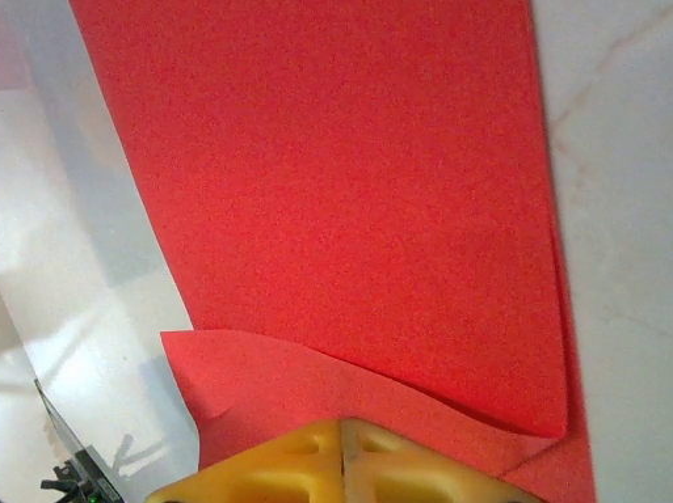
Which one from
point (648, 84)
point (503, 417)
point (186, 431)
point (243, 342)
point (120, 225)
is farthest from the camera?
point (186, 431)

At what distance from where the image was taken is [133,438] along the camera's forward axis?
0.905 feet

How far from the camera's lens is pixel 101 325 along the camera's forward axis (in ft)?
0.76

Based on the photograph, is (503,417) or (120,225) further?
(120,225)

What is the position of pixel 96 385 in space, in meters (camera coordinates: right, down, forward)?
(-0.145, 0.081, 0.309)

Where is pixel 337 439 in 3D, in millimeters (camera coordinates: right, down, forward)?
(0, 30, 81)

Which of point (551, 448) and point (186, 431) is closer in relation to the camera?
point (551, 448)

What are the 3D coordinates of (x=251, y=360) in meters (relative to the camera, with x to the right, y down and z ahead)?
(-0.018, 0.024, 0.111)

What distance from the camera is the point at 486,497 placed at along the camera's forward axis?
6.4 centimetres

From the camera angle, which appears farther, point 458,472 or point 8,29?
point 8,29

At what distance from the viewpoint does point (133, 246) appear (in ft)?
0.50

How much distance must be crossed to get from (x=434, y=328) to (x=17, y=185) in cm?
26.9

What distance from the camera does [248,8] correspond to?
2.91 inches

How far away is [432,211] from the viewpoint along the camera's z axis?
0.06m

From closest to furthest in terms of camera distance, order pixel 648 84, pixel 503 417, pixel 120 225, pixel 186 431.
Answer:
pixel 648 84 < pixel 503 417 < pixel 120 225 < pixel 186 431

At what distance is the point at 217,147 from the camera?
3.65 inches

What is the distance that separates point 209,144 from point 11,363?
2.273ft

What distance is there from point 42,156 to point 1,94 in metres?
0.04

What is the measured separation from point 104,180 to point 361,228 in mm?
108

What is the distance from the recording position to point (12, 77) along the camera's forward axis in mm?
192

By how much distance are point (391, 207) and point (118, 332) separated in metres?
0.18

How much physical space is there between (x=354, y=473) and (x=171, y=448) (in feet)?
0.56

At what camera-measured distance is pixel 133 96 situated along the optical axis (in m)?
0.11
